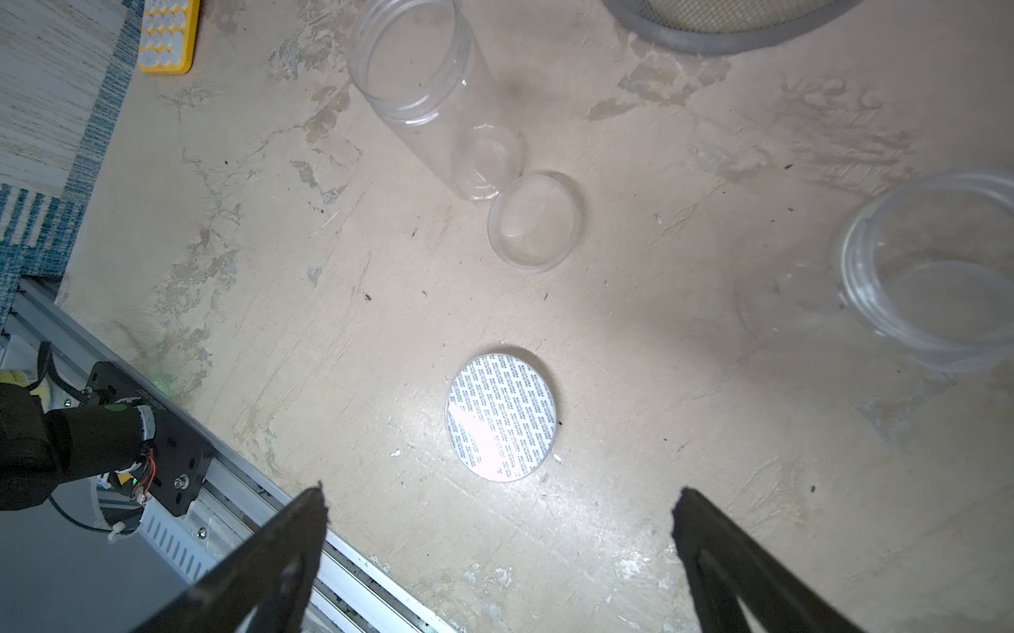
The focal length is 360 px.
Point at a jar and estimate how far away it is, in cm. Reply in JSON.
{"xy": [428, 86], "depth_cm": 17.0}
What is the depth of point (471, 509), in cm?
26.6
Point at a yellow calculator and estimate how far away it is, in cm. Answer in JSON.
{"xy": [167, 25], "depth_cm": 40.6}
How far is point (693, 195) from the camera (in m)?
0.237
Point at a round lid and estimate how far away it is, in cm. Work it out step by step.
Location: (501, 410)
Endpoints: (449, 432), (553, 402)
Apparent size = sqrt((553 - 449)^2 + (432 - 402)^2) = 108 px
True size: about 8.1 cm
Distance from the camera = focal length * true size / apparent size = 360 * 8.1 / 108 = 27.0 cm
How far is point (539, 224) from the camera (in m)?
0.266
